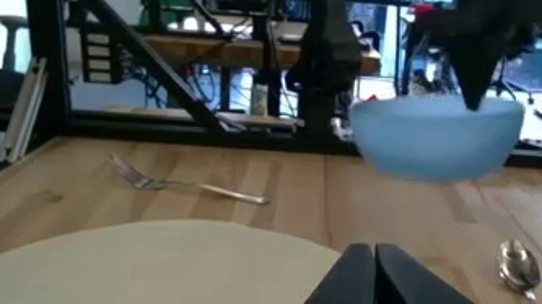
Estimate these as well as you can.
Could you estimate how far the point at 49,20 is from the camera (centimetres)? 72.5 cm
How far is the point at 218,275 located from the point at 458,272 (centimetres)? 20.9 cm
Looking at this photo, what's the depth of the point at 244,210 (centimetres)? 56.4 cm
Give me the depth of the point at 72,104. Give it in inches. 31.4 in
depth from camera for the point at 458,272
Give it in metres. 0.453 m
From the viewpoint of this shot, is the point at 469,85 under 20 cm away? no
